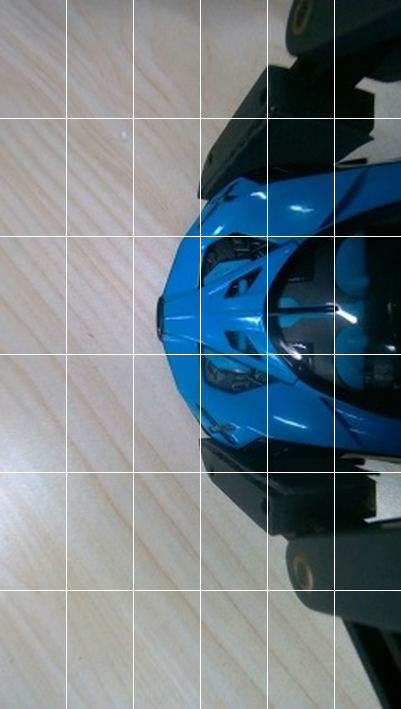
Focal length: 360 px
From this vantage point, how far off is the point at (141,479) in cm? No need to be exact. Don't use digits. twelve centimetres
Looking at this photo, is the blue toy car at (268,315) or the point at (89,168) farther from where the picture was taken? the point at (89,168)
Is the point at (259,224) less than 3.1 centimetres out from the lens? no
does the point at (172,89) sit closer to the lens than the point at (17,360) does yes
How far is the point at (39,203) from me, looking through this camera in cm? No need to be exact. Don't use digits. thirteen centimetres
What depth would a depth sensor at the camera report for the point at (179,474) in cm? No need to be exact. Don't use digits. twelve centimetres
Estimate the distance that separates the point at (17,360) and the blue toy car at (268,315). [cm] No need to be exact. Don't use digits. eleven centimetres
